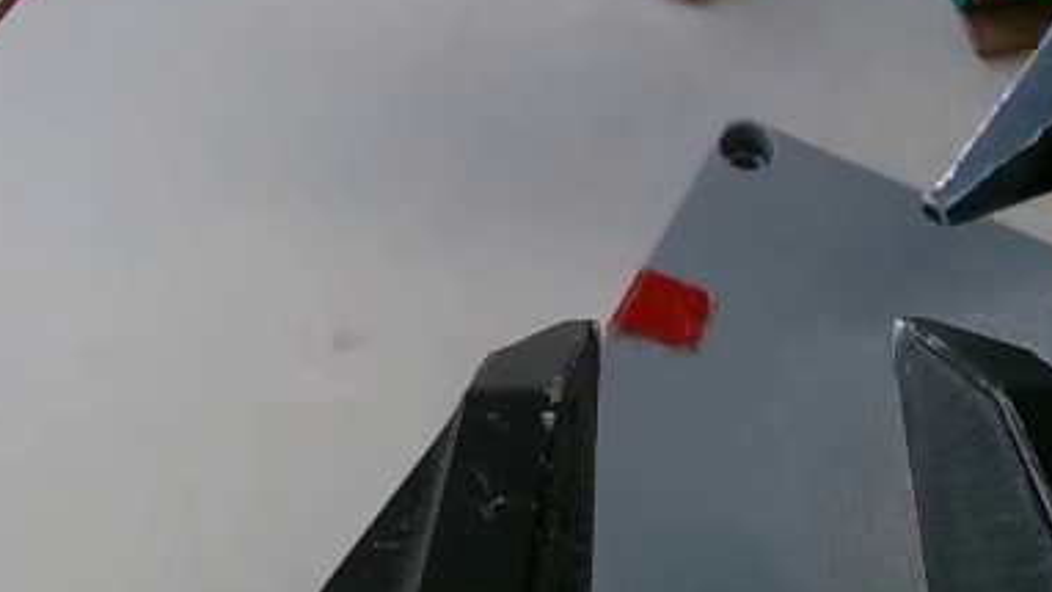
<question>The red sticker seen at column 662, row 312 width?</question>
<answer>about 1.1 cm</answer>
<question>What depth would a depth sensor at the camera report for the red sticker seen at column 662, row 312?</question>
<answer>about 13.8 cm</answer>
